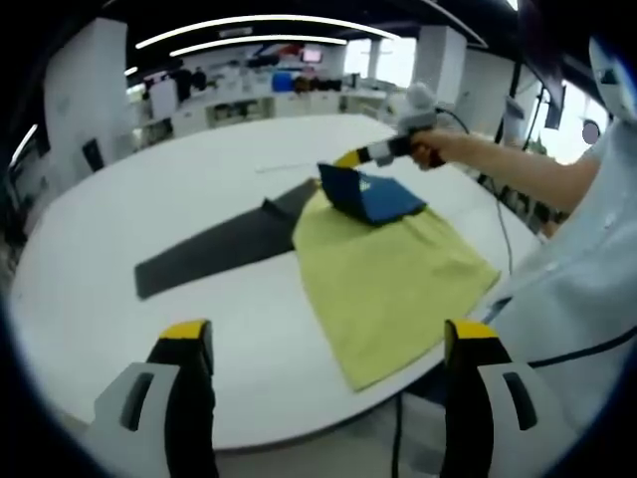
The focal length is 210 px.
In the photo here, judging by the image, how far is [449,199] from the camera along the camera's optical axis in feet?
1.702

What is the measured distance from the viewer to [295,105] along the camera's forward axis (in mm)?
2058

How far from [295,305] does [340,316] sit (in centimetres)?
6.5

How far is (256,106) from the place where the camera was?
3.701m

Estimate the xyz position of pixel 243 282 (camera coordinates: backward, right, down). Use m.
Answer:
(-0.299, -0.127, 0.075)

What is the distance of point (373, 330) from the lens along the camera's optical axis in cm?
25.8

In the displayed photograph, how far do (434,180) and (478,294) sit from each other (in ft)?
1.344

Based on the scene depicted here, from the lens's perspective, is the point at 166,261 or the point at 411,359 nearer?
the point at 411,359

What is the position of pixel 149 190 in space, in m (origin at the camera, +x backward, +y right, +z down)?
(-0.469, -0.542, -0.130)

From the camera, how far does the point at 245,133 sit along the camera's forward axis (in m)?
0.797

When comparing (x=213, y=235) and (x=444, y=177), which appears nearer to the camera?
(x=213, y=235)

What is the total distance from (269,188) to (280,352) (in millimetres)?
369

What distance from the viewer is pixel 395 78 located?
400.0 cm

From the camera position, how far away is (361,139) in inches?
31.44

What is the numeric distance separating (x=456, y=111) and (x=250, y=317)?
208.75 inches

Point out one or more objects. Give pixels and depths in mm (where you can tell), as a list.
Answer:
- yellow garment [383,270]: 332 mm
- blue sleeve [378,197]: 481 mm
- long dark grey sleeve [215,249]: 338 mm
- white table [120,198]

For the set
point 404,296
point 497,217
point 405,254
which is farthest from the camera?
point 497,217

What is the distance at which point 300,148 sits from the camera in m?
0.676
